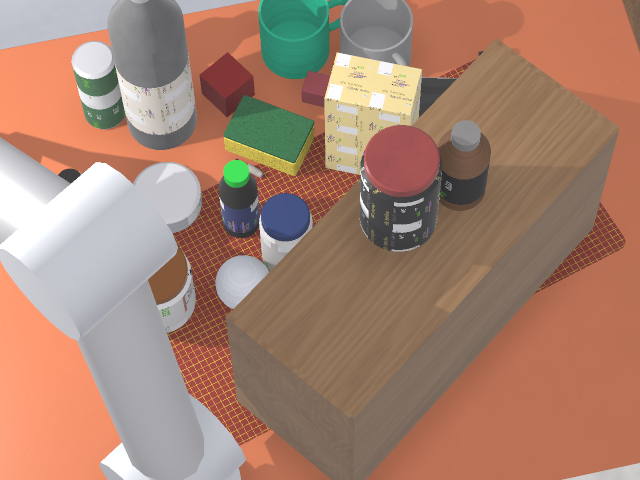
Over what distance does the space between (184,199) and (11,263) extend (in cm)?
66.8

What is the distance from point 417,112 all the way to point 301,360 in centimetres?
43.6

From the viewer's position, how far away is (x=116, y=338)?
179.1 cm

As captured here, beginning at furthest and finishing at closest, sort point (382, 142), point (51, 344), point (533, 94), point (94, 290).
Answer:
1. point (51, 344)
2. point (533, 94)
3. point (382, 142)
4. point (94, 290)

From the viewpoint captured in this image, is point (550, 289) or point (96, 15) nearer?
point (550, 289)

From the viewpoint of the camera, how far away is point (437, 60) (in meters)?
2.484

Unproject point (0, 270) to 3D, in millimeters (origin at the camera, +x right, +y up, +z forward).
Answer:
(-388, -37, 2364)

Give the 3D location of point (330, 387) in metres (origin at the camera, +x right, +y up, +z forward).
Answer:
(0.011, -0.154, 2.025)

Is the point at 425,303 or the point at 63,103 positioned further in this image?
the point at 63,103

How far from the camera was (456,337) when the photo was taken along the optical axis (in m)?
2.155

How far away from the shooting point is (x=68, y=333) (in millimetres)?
1733

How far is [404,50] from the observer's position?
241.9 centimetres

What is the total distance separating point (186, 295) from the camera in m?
2.271

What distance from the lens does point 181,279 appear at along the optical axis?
224.9cm

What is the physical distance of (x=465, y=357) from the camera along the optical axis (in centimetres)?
226.0

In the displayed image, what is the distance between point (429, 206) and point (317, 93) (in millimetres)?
459

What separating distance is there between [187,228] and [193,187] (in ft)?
0.173
